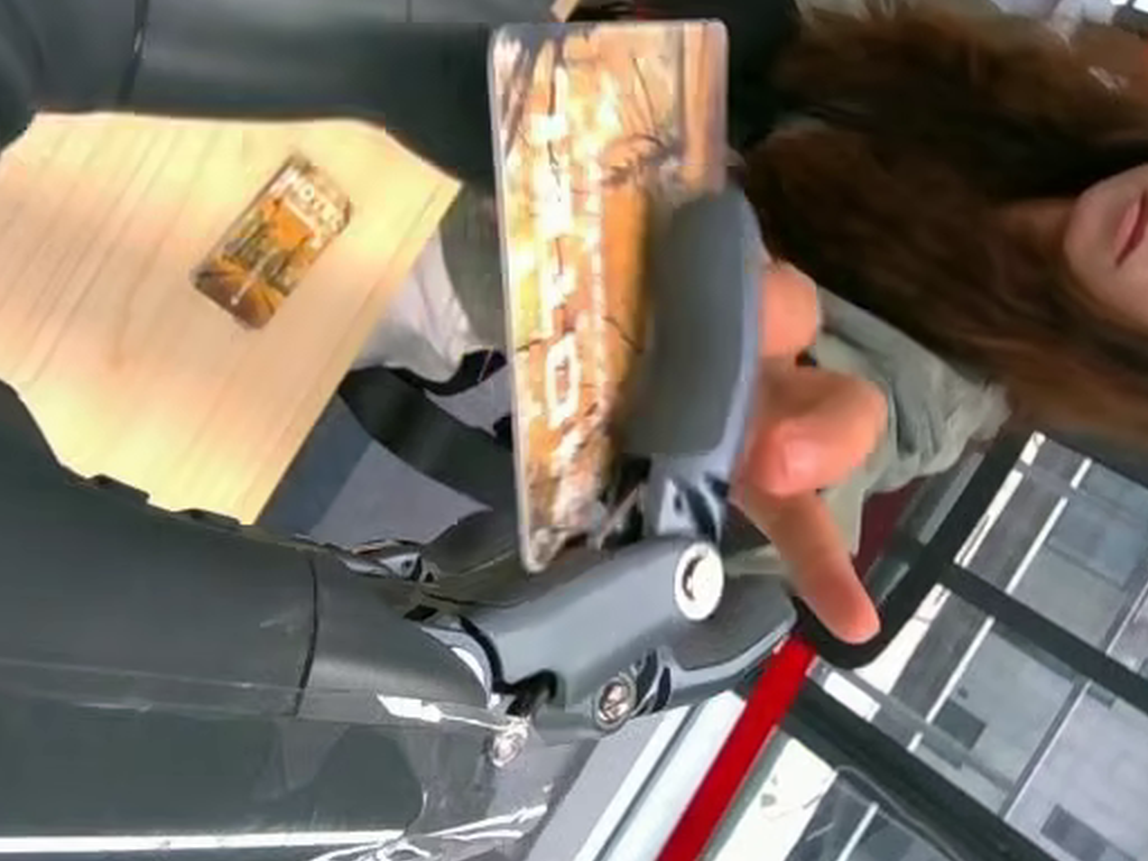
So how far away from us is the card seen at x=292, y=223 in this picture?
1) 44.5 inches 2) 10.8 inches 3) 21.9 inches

3) 21.9 inches

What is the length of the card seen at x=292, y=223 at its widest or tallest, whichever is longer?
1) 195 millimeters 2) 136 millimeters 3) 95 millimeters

3) 95 millimeters

